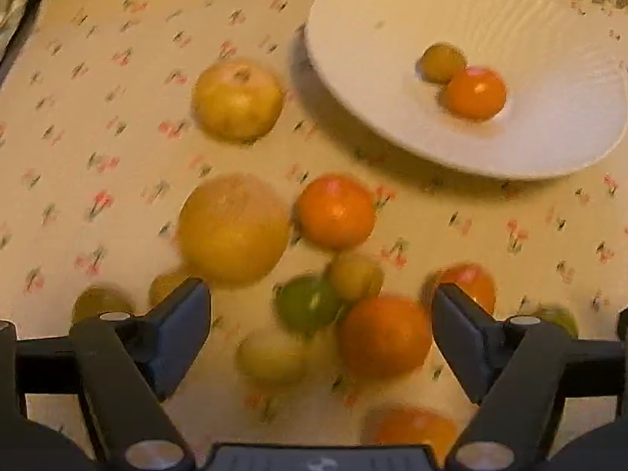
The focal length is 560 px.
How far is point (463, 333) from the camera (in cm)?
11.3
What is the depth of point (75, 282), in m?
0.25
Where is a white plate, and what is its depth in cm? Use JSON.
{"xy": [368, 30], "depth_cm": 36.7}
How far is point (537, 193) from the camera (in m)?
0.32
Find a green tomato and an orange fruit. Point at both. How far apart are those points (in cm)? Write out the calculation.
Green tomato: pixel (306, 302), depth: about 23.8 cm
Orange fruit: pixel (385, 339), depth: about 22.2 cm
Gap across the image: about 3.5 cm
Depth gap = 23.8 - 22.2 = 1.6 cm
Total distance = sqrt(gap across the image^2 + depth gap^2) = sqrt(3.5^2 + 1.6^2) = 3.8 cm
